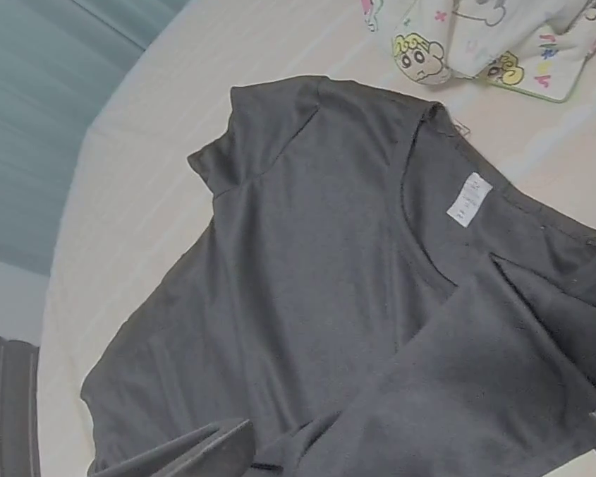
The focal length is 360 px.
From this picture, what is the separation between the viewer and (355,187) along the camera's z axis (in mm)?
276

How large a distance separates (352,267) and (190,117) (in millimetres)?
451

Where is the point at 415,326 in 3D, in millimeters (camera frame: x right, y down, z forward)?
(67, 52, 204)

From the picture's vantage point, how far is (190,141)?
0.547 m

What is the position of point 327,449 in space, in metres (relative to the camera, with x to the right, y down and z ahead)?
(0.012, 0.121, 0.194)

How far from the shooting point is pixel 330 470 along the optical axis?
190mm

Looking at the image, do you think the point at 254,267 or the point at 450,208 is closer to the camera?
the point at 450,208

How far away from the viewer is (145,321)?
0.437 m

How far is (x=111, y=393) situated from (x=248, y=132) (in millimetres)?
375

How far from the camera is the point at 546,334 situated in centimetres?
13.2

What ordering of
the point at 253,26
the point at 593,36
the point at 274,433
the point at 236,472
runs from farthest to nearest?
the point at 253,26
the point at 274,433
the point at 593,36
the point at 236,472

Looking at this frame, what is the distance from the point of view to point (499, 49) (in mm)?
195

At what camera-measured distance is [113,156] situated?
881 millimetres

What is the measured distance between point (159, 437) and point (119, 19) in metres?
1.607

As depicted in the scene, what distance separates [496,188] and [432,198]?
0.046 metres

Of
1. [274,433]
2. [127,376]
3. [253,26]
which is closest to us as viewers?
[274,433]

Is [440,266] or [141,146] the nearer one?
[440,266]

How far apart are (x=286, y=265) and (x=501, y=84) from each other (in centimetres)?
21.4

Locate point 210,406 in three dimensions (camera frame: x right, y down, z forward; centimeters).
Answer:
(-8.2, 14.5, 31.4)

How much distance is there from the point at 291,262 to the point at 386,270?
0.295 feet

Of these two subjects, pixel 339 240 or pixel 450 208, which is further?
pixel 339 240

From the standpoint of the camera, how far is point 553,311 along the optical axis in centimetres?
13.5

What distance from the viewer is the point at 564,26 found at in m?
0.175
